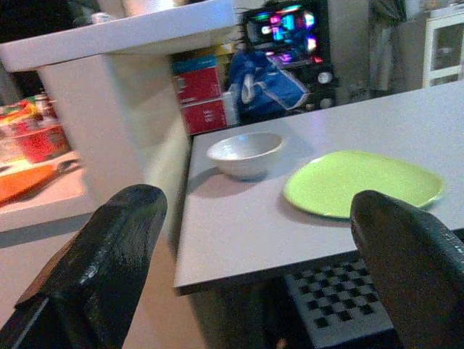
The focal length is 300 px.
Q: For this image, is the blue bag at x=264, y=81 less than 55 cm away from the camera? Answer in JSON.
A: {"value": false}
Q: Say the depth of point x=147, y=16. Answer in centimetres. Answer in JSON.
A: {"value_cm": 37.7}
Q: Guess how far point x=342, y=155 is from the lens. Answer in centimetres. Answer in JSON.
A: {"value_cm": 56.0}
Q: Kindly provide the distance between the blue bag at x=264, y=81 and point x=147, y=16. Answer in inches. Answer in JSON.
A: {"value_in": 27.3}
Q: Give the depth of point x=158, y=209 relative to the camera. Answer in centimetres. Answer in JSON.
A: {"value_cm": 9.4}
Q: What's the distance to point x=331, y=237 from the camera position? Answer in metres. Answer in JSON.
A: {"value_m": 0.369}
